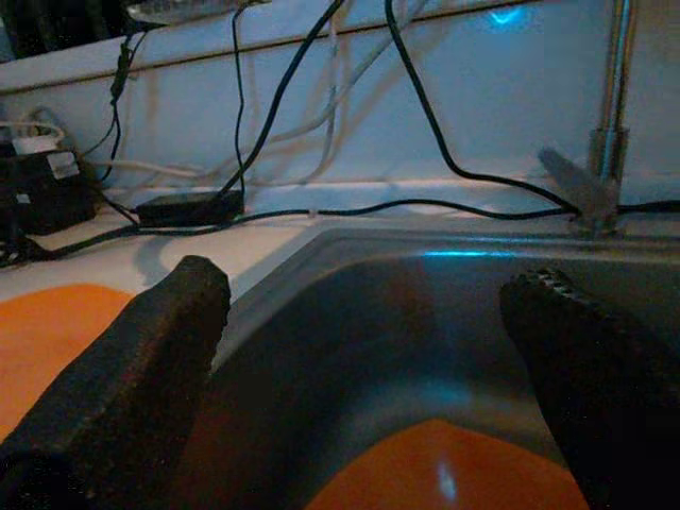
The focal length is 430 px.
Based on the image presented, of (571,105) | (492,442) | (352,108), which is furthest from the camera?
(352,108)

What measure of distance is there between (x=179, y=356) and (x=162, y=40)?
54.7cm

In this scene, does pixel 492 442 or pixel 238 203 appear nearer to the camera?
pixel 492 442

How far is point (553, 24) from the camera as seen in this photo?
0.368 m

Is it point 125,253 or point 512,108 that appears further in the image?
point 125,253

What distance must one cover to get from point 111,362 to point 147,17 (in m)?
0.528

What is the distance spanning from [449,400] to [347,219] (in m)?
0.223

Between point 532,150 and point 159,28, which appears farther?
point 159,28

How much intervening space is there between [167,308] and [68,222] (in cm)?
65.4

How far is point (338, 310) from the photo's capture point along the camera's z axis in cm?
38.1

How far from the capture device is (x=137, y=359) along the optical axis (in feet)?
0.201

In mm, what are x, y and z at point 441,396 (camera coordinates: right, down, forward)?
(98, 142, 412)

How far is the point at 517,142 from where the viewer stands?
1.372ft

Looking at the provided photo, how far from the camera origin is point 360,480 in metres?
0.307

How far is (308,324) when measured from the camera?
0.355 m

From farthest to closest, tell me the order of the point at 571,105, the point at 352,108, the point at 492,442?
the point at 352,108
the point at 571,105
the point at 492,442

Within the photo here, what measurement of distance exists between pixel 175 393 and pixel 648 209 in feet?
1.497

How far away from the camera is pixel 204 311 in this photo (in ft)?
0.271

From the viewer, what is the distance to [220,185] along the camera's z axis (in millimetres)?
562

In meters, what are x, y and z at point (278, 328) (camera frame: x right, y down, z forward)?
(-0.048, 0.059, 0.324)

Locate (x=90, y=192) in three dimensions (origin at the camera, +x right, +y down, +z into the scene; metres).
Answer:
(-0.383, -0.090, 0.640)

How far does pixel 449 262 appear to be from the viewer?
390 millimetres

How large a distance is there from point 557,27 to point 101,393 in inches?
17.26
